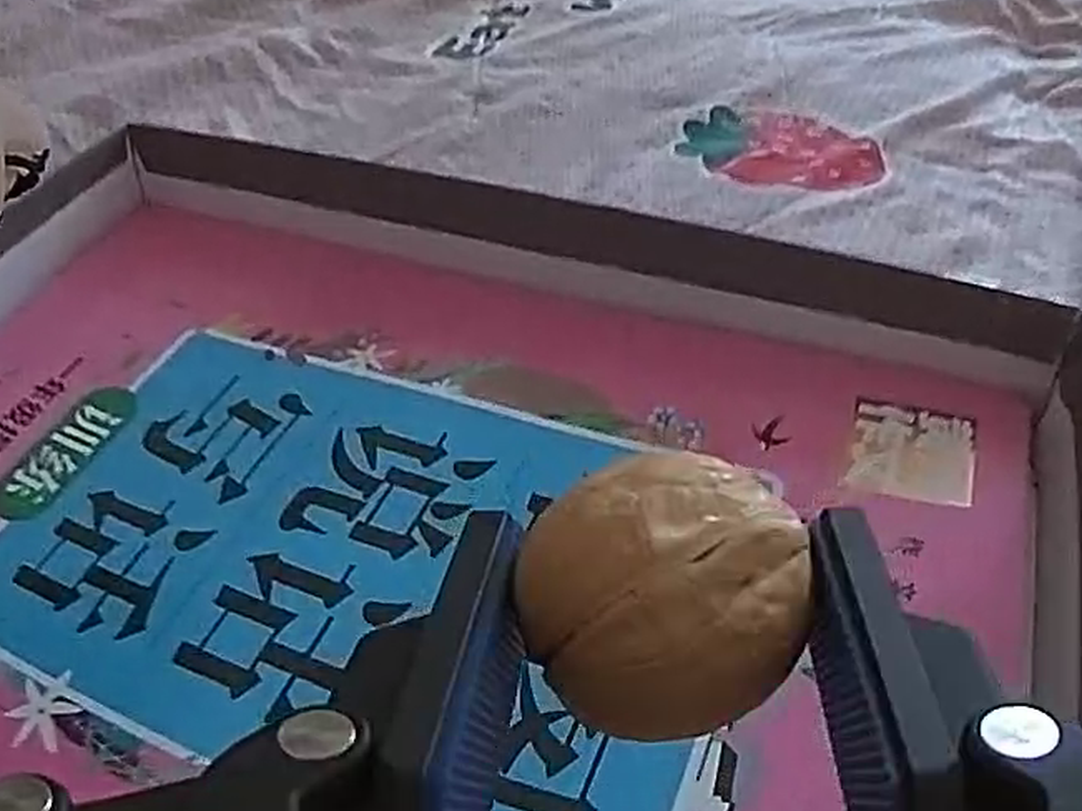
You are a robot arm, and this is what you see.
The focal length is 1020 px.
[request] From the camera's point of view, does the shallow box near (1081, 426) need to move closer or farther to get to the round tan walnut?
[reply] closer
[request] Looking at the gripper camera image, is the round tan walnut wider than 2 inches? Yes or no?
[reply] no
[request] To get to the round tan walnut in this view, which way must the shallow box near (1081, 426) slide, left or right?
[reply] left
